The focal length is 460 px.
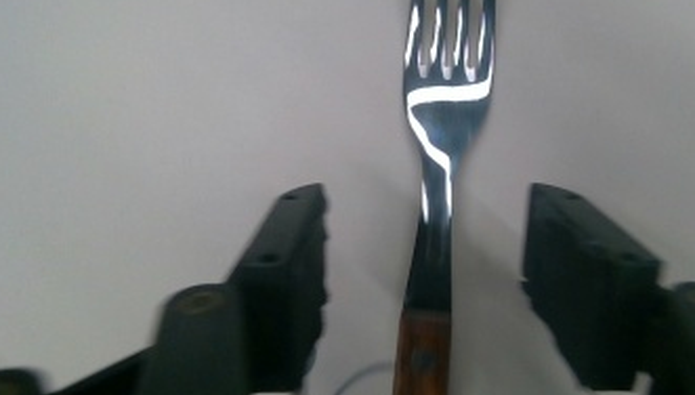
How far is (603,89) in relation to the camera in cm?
11.5

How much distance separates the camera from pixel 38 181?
15.7cm

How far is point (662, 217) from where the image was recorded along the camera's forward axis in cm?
11.1

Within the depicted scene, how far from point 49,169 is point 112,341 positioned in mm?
60

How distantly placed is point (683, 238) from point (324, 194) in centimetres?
9.4

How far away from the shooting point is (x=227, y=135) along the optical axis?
14.2cm

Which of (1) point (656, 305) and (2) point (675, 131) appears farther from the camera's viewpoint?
(2) point (675, 131)

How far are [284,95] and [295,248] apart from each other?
7.3 centimetres

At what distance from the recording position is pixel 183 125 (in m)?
0.145

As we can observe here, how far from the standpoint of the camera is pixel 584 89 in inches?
4.58

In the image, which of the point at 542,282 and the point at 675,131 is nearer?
the point at 542,282

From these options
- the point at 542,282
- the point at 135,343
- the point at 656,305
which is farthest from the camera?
the point at 135,343

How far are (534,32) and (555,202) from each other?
5.8 centimetres

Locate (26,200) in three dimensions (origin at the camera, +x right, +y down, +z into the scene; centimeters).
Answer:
(-10.4, 0.1, 15.8)

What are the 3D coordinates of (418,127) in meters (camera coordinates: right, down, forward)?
(0.020, -0.020, 0.127)

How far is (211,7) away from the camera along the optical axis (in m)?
0.144

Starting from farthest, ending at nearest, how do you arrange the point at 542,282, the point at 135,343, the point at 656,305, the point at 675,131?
the point at 135,343 → the point at 675,131 → the point at 542,282 → the point at 656,305

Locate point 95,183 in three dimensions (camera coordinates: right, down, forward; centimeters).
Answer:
(-8.0, -0.4, 15.2)

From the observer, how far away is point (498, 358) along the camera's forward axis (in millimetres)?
120

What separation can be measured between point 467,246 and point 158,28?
0.117 meters

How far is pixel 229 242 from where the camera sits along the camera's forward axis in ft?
0.460
